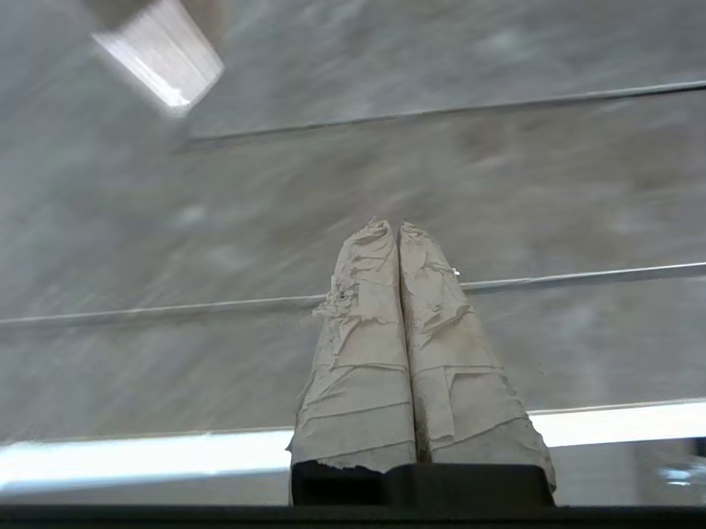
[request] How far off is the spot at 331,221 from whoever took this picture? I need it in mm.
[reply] Looks like 214 mm.
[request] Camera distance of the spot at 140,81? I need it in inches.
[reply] I'd say 9.0 in.
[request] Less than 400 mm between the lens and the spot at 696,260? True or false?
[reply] True.
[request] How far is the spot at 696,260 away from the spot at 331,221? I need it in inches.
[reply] That's roughly 6.3 in.
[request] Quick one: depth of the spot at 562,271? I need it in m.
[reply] The spot at 562,271 sits about 0.202 m away.
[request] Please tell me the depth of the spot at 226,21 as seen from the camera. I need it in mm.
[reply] Maybe 227 mm.
